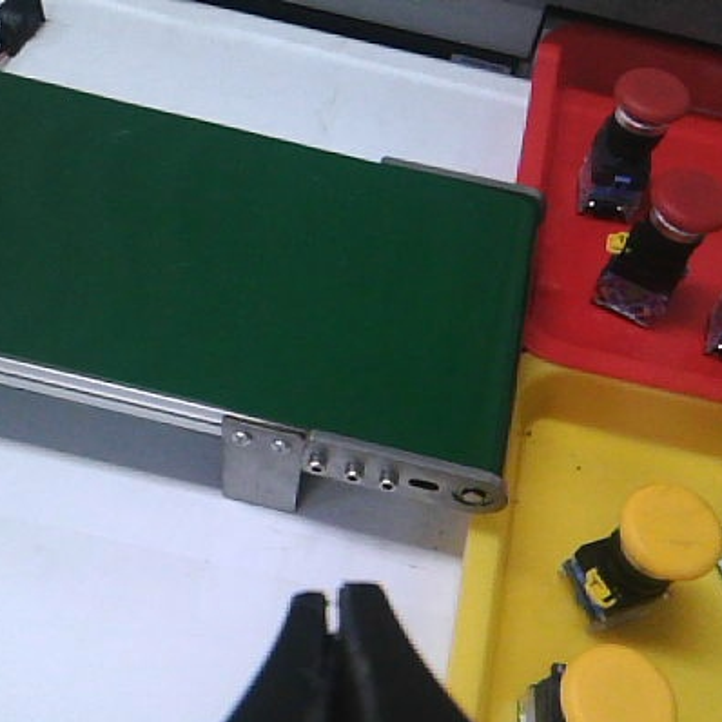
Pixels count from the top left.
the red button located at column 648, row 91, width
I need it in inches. 1.4 in.
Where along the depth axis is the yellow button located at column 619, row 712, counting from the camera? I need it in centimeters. 29.0 cm.
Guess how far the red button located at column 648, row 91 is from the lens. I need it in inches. 17.7 in.
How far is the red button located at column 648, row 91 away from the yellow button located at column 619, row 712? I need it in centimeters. 31.0 cm.
